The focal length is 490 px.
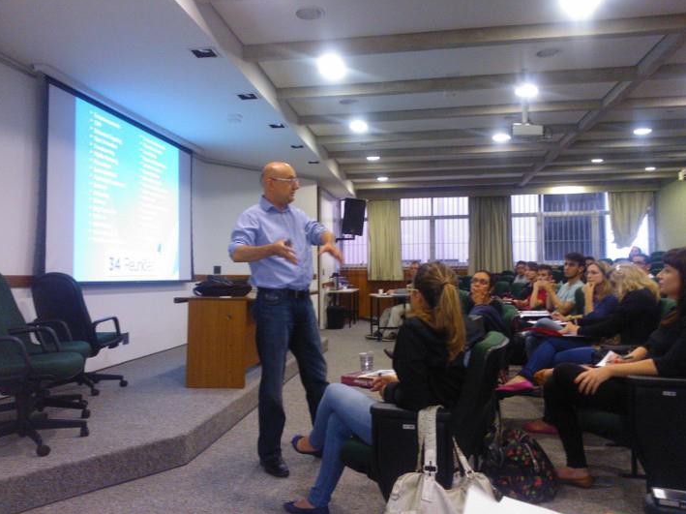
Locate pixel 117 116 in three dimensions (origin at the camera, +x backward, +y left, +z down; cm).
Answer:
(-472, 217, -135)

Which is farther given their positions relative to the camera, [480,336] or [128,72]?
[128,72]

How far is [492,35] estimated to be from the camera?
397cm

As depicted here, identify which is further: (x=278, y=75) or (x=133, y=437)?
(x=278, y=75)

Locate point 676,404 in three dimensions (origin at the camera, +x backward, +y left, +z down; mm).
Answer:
(-1858, -1266, 558)

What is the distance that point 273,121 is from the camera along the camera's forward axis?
5424mm

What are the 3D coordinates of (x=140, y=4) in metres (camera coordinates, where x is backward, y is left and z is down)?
(-3.01, 1.24, -1.55)

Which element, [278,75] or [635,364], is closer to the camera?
[635,364]

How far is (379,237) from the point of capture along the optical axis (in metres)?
10.9

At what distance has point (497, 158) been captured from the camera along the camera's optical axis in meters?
8.27

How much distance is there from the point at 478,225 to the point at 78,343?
8.81 m

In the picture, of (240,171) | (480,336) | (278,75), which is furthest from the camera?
(240,171)

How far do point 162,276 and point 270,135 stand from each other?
2087mm

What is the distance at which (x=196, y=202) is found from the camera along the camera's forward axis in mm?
6728

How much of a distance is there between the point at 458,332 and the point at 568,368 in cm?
82

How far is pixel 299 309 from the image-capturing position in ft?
7.74

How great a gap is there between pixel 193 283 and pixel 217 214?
3.92 ft

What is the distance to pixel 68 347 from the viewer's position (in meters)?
3.21

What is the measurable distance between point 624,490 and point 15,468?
8.96 feet

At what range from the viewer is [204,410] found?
295 cm

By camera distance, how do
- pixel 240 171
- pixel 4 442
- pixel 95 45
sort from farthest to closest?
pixel 240 171 > pixel 95 45 > pixel 4 442

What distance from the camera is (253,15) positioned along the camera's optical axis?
12.2 ft

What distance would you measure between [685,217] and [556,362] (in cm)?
831
